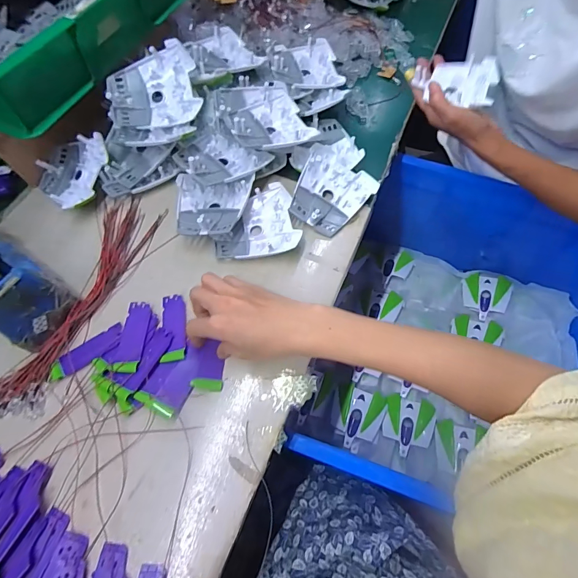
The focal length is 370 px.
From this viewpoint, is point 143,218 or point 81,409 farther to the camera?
point 143,218

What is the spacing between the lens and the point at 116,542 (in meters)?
0.342

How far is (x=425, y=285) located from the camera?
75.8 centimetres

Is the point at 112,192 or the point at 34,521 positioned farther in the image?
the point at 112,192

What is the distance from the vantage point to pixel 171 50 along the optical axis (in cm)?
45.2

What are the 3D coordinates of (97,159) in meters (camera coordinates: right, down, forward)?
(-0.252, -0.171, 0.493)

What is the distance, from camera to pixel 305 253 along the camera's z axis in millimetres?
467

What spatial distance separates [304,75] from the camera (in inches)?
21.57

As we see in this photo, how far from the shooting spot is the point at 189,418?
1.261 feet

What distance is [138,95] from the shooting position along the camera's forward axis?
463 mm

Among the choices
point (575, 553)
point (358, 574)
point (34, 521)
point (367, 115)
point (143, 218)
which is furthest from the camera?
point (367, 115)

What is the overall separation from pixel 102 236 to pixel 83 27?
234mm

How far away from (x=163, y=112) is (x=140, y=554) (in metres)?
0.473

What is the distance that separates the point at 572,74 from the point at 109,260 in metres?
0.595

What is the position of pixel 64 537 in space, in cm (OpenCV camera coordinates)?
(-19.4, 21.5, 33.9)

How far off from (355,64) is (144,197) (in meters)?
0.412

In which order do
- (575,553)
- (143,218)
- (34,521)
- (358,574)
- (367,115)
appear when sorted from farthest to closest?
(367,115), (143,218), (358,574), (34,521), (575,553)

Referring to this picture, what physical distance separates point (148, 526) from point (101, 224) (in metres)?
0.346

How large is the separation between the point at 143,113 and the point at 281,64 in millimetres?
215

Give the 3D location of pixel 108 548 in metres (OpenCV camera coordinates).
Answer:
(-0.156, 0.225, 0.339)

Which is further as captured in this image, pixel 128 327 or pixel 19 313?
pixel 128 327

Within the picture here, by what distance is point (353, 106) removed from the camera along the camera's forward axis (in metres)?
0.566

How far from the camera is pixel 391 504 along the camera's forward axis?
1.596 feet
